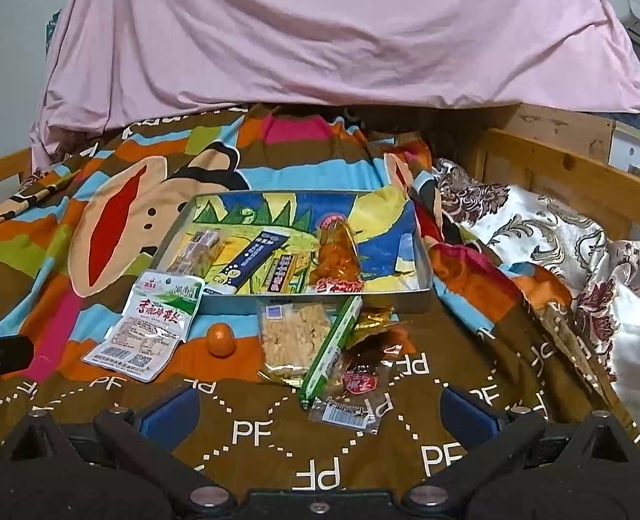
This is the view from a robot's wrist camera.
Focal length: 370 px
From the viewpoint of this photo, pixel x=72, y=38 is 742 mm away.
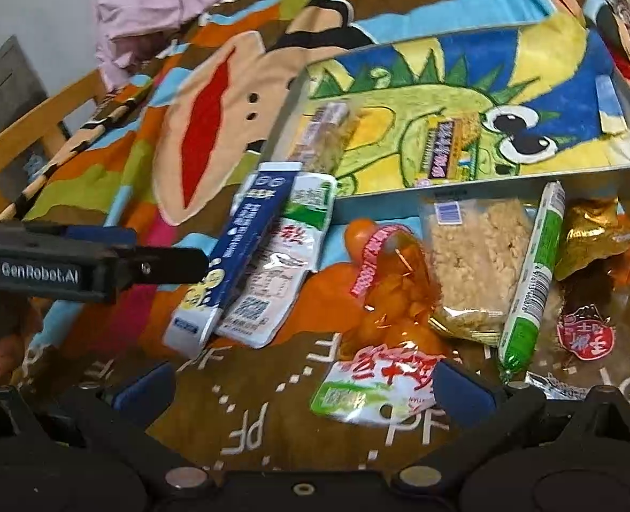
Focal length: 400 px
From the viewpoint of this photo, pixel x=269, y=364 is 240 mm away.
